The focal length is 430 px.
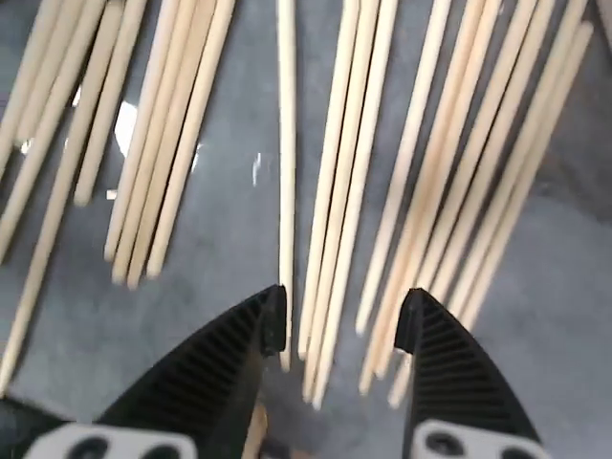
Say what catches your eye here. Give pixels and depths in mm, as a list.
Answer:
- chopsticks (335, 172): 171 mm

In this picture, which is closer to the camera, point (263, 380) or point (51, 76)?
point (51, 76)

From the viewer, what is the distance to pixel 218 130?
0.541 feet

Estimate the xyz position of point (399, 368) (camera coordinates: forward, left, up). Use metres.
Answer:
(0.208, -0.040, -0.067)

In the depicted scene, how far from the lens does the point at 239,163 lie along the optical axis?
17.0 centimetres

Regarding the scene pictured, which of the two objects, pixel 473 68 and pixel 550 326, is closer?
pixel 473 68

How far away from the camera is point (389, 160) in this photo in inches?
6.68

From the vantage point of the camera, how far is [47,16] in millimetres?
150

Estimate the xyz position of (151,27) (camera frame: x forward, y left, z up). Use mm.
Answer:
(152, 57, 71)

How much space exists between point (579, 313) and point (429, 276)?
0.240 feet

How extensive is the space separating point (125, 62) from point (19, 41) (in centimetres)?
3.8

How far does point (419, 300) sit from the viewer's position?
0.122 metres

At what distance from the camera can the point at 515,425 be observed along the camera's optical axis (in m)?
0.079

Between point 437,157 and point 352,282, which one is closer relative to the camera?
point 437,157

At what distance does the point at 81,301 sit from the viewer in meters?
0.194

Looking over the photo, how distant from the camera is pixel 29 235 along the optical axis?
0.598 feet

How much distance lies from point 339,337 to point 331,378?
0.96 inches

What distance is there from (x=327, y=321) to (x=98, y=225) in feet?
0.348
